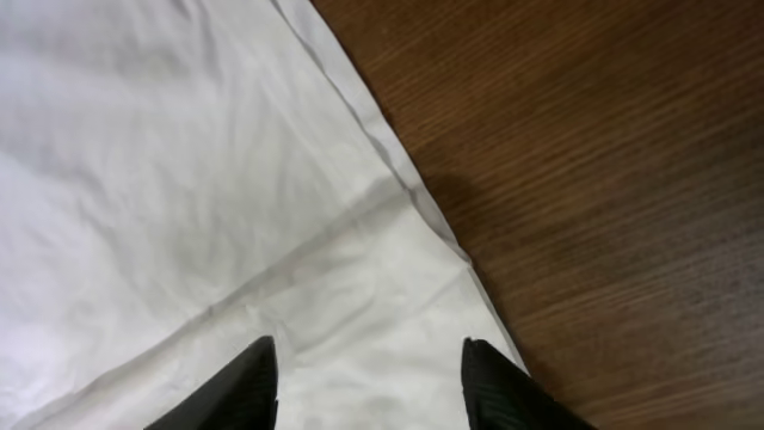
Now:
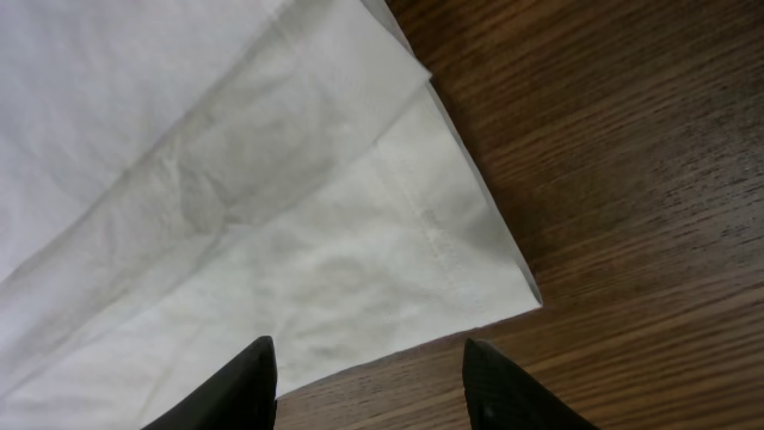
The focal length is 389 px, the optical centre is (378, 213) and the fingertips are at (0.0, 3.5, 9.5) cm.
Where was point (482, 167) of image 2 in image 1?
[511, 331]
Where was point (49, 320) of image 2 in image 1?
out of view
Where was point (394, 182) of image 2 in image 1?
[438, 337]
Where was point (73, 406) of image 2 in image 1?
out of view
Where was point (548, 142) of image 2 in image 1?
[565, 314]
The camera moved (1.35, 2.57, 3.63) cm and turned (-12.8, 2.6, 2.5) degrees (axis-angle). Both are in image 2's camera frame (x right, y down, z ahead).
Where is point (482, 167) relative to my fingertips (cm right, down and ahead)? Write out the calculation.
In image 1: (511, 331)
Lens distortion: small
With the camera's turn undone = (511, 331) rotated by (12.8, -2.6, -2.5) degrees = (490, 235)
Shift in y = 235 - 167 = 68 px
Pixels from centre = 235 - 213 = 22 px
Depth = (focal length * move down - pixels from centre * move ahead) / shift = (389 * 2.57 - 22 * 3.63) / 68 = (999.73 - 79.86) / 68 = 919.87 / 68 = 13.5 cm
Right of the camera = (x - centre x) * depth / focal length = (482 - 378) * 13.5 / 389 = 3.6 cm
Down from the camera = (y - centre y) * depth / focal length = (167 - 213) * 13.5 / 389 = -1.6 cm
From the fingertips = (right, down, depth) - fingertips = (3.6, -1.6, 13.5) - (0.0, 3.5, 9.5) = (3.6, -5.1, 4.0) cm
Would closing now pinch that exact spot? no
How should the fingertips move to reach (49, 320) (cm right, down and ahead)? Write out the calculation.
In image 1: out of view, so can't triangulate
Estimated depth ≈ 19.8 cm
Right of the camera ≈ -17.0 cm
Down from the camera ≈ 5.5 cm
From the fingertips = (right, down, depth) - fingertips = (-17.0, 5.5, 19.8) - (0.0, 3.5, 9.5) = (-17.0, 2.0, 10.3) cm
Would closing now pinch that exact spot? no
